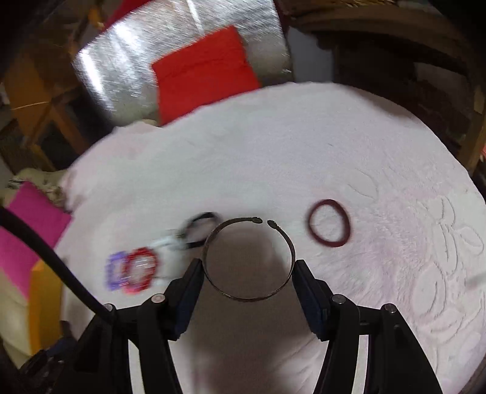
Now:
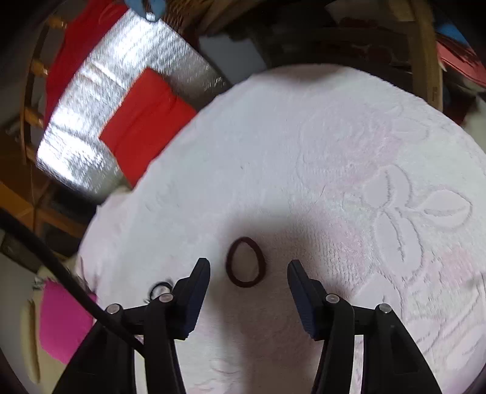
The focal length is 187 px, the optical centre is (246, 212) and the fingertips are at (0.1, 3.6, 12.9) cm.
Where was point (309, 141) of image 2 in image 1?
[391, 153]
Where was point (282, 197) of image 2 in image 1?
[370, 182]
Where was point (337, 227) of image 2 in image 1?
[411, 220]
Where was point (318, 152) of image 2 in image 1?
[398, 164]
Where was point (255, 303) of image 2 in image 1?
[337, 263]
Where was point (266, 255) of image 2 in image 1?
[352, 222]
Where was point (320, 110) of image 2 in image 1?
[398, 136]
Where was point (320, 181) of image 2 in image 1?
[400, 183]
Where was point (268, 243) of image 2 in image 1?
[355, 212]
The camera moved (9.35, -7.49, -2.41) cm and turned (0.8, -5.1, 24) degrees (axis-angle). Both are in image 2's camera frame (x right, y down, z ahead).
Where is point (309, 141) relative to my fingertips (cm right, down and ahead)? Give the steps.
Same point in image 1: (391, 153)
Lens distortion: too large to triangulate
Depth by eye: about 20.1 cm
Right of the camera: about 7.6 cm
Down from the camera: about -8.5 cm
From the fingertips = (right, down, depth) - fingertips = (7.6, -8.5, 20.1) - (0.1, 3.6, 12.9) = (7.5, -12.1, 7.2) cm
Between the fingers? no
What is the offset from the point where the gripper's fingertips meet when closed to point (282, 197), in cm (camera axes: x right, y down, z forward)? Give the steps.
Same point in image 1: (370, 182)
Lens distortion: too large to triangulate
Depth by eye: about 19.0 cm
Right of the camera: about 3.8 cm
Down from the camera: about -1.6 cm
From the fingertips = (right, down, depth) - fingertips = (3.8, -1.6, 19.0) - (0.1, 3.6, 12.9) = (3.7, -5.2, 6.1) cm
Between the fingers? no
